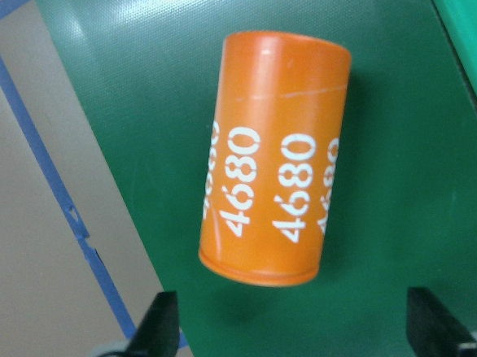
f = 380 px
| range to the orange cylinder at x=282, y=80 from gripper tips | 9 centimetres |
